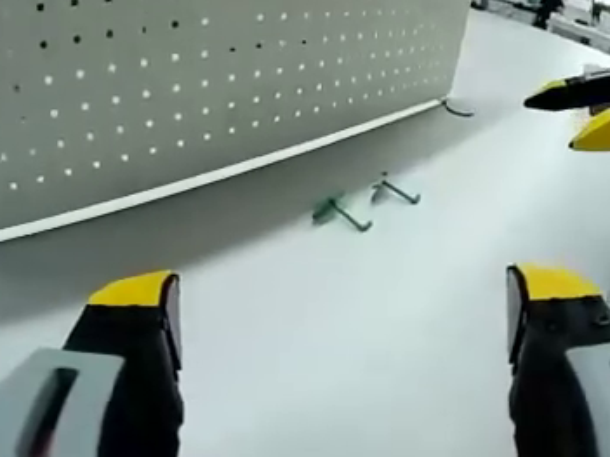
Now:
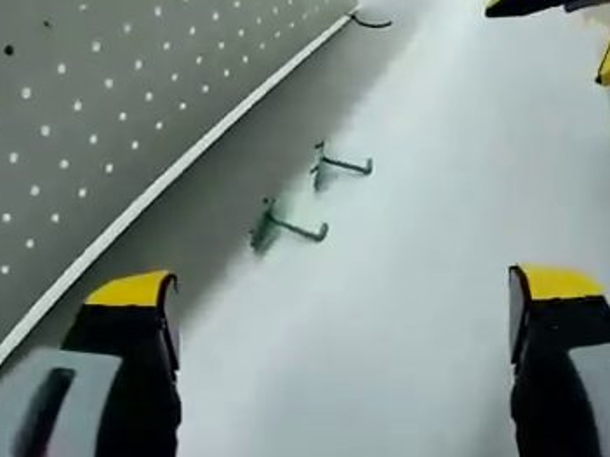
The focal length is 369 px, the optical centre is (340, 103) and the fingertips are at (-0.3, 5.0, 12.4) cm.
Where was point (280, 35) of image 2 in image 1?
[368, 97]
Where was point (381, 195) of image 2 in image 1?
[422, 220]
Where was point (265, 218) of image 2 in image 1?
[328, 203]
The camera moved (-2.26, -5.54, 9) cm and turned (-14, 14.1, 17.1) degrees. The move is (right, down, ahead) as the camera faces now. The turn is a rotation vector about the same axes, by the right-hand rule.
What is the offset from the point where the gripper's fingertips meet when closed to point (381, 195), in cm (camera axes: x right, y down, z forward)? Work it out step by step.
Same point in image 1: (422, 220)
Lens distortion: small
Without the rotation = (422, 220) rotated by (14, -14.1, -17.1) degrees = (345, 111)
Shift in y = 111 - 195 = -84 px
Pixels from centre = 111 - 103 = 8 px
Depth = (focal length * move down - pixels from centre * move ahead) / shift = (369 * (-5.54) - 8 * 9) / (-84) = (-2044.26 - 72) / (-84) = -2116.26 / (-84) = 25.2 cm
Right of the camera = (x - centre x) * depth / focal length = (381 - 340) * 25.2 / 369 = 2.8 cm
Down from the camera = (y - centre y) * depth / focal length = (195 - 103) * 25.2 / 369 = 6.3 cm
From the fingertips = (right, down, depth) - fingertips = (2.8, 6.3, 25.2) - (-0.3, 5.0, 12.4) = (3.1, 1.3, 12.8) cm
Between the fingers? no
